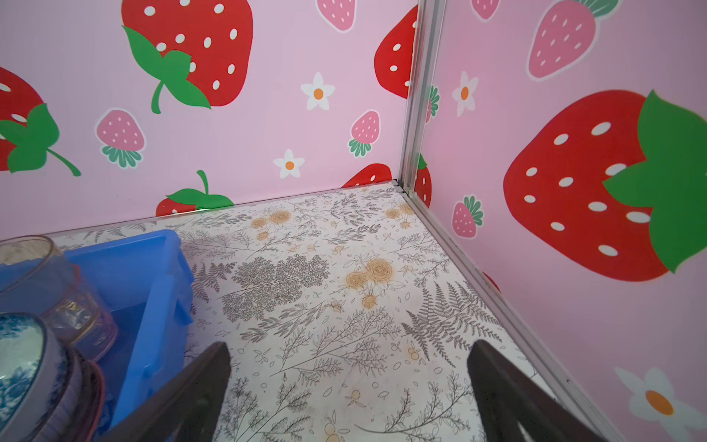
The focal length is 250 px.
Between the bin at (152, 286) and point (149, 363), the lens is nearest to point (149, 363).
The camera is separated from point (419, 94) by 50 cm.
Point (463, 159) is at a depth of 43 cm.
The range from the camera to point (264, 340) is 30 cm.
